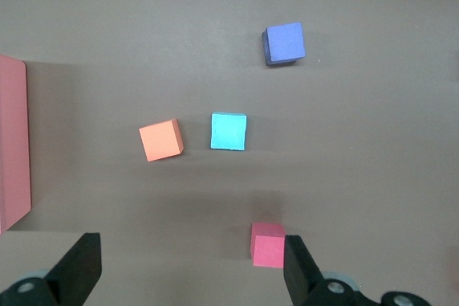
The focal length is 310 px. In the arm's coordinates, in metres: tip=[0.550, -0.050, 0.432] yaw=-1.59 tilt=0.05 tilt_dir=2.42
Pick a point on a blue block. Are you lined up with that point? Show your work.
Blue block: pixel (228, 126)
Spot straight below the gripper: (214, 132)
Gap right in the picture ≈ 0.024 m
Gap up in the picture ≈ 0.010 m
Picture right, in the arm's axes = (cos(yaw), sin(yaw)) = (cos(-1.59), sin(-1.59)) = (-0.019, -1.000)
Picture up, in the arm's axes = (-sin(yaw), cos(yaw)) = (1.000, -0.019)
Move = gap right · picture right + gap up · picture up = 0.024 · (-0.019, -1.000) + 0.010 · (1.000, -0.019) = (0.010, -0.024) m
Goal = tip + move = (0.550, -0.050) + (0.010, -0.024) = (0.560, -0.074) m
Length of the move = √(0.010² + (-0.024)²) = 0.026 m
Lined up (within 0.02 m)? 0.026 ≥ 0.02, so no
